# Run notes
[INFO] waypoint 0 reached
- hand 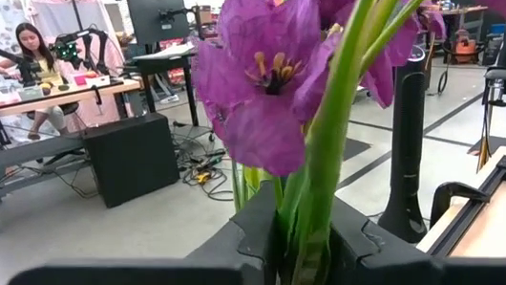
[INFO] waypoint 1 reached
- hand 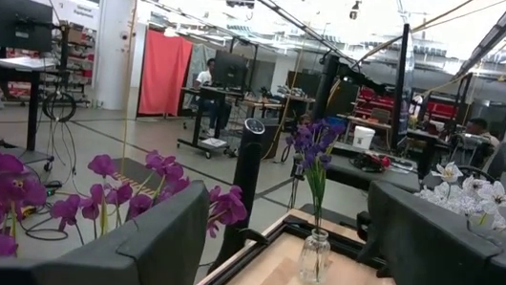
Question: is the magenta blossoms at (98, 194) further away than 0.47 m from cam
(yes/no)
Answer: No

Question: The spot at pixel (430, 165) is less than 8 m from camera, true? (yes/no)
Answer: Yes

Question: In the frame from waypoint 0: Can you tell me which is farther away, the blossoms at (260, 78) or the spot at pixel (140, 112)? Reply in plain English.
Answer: Looking at the blossoms at (260, 78) and the spot at pixel (140, 112), the one further back is the spot at pixel (140, 112).

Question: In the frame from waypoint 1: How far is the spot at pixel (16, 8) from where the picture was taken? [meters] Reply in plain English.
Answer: The z-distance from the camera to the spot at pixel (16, 8) is 2.41 m.

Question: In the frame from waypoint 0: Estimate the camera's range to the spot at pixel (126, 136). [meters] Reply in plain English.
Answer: Looking through the camera, the spot at pixel (126, 136) is about 2.24 m away.

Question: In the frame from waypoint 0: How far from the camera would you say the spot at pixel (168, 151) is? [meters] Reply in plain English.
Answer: The camera's distance to the spot at pixel (168, 151) comes out to 2.46 m.

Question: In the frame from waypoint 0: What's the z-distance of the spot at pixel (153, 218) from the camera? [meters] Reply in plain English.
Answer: The distance from the camera to the spot at pixel (153, 218) is 2.13 m.

